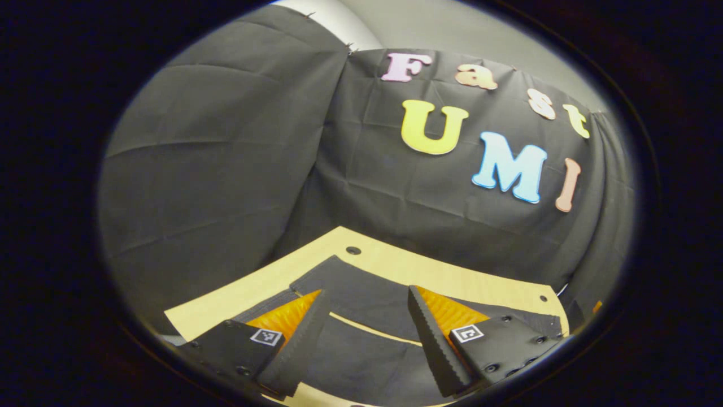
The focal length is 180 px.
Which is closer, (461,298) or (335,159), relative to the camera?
(461,298)

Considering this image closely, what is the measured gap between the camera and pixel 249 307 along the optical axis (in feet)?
0.983

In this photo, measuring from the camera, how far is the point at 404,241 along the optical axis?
0.797 meters

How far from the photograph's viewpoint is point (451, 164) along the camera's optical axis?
0.663 meters

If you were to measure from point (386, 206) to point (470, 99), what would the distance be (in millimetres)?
697

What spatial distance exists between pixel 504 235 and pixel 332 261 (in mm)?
742

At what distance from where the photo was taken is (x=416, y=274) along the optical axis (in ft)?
1.853

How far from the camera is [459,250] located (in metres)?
0.714

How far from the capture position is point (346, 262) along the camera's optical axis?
1.872 ft

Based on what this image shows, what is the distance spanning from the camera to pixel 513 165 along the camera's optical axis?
55.4cm

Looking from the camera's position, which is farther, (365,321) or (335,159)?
(335,159)

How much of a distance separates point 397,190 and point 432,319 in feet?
2.330

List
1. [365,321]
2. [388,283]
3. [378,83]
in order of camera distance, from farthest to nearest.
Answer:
[378,83] > [388,283] > [365,321]

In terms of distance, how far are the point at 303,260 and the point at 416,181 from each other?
1.834ft

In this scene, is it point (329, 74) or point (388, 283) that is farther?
point (329, 74)

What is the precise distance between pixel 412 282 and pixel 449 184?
461 mm

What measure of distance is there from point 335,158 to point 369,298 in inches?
27.67

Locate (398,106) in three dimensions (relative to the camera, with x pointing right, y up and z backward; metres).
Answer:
(0.163, 0.519, -0.684)

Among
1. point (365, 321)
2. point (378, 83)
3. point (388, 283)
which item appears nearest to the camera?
point (365, 321)

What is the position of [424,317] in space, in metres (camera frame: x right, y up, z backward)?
(0.038, -0.075, -0.086)

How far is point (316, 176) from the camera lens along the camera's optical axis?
2.973 ft

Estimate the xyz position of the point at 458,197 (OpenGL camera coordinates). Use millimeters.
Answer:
(403, 51, -677)

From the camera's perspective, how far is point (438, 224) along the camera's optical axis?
72.7 centimetres
